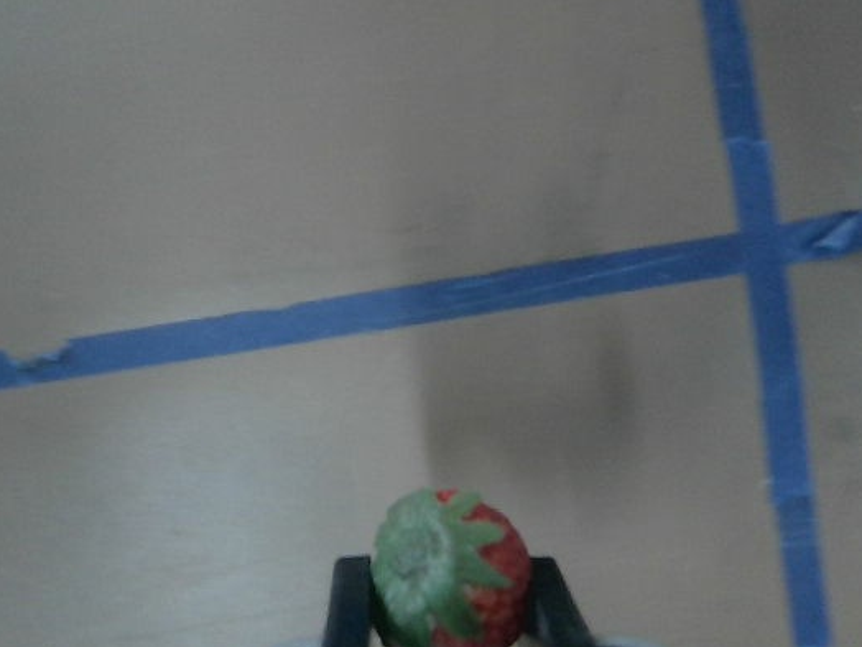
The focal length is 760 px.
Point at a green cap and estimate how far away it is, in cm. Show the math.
Location: (448, 578)
Endpoints: (423, 489), (456, 636)
Span in pixels = √((456 - 423)² + (636 - 489)²) = 151 px
True span ≈ 2.9 cm
Depth = focal length × true span / span in pixels = 760 × 2.9 / 151 = 14.6 cm
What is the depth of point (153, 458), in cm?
19.5
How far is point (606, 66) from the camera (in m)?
0.182
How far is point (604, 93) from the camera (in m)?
0.182
